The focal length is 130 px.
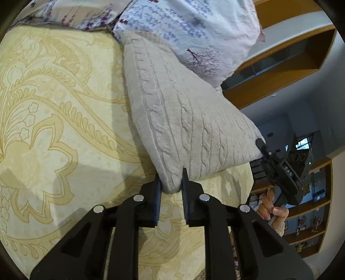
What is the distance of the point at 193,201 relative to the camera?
78 mm

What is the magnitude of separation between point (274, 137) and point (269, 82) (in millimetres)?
2623

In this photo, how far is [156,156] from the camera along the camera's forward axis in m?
0.114

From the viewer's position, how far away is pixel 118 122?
0.430 ft

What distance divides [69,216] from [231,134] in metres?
0.211

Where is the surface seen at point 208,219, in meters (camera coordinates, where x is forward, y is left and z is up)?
(0.062, -0.020, -0.043)

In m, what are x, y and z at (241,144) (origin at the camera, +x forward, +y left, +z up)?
(0.192, -0.111, -0.005)

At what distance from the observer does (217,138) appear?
155 millimetres

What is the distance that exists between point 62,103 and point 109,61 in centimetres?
9.8

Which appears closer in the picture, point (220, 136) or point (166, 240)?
point (166, 240)

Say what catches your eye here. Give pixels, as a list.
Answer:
- yellow patterned bedspread (56, 121)
- beige cable-knit garment (177, 121)

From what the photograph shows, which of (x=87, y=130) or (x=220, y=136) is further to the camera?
(x=220, y=136)

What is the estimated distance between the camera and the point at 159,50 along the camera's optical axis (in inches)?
6.75

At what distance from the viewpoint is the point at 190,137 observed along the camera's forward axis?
0.137 m

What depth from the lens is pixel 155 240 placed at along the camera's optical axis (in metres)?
0.110

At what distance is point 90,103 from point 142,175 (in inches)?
3.59

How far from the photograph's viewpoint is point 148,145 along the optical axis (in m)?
0.118

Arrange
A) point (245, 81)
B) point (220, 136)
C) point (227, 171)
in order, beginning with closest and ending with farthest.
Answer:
point (220, 136)
point (227, 171)
point (245, 81)
